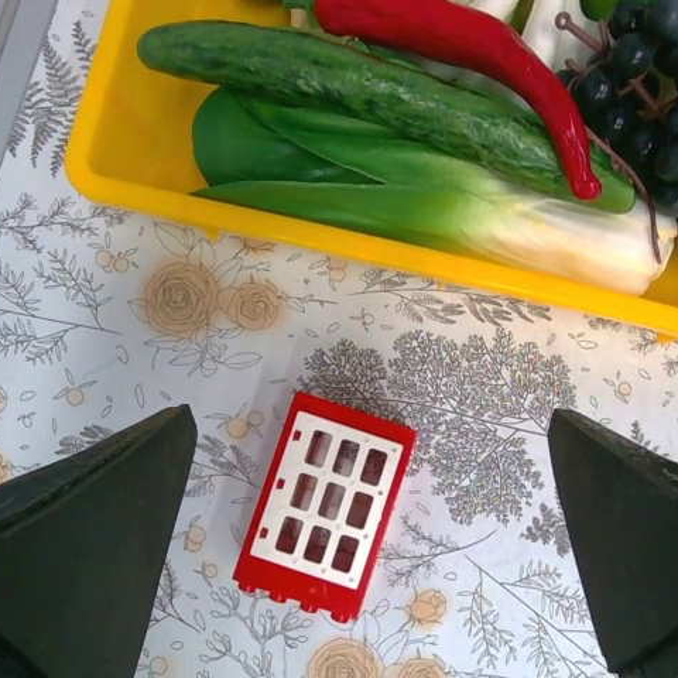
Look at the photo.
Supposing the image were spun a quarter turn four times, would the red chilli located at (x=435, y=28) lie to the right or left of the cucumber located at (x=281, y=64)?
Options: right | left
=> right
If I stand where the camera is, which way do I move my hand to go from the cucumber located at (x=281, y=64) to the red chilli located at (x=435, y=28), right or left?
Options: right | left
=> right
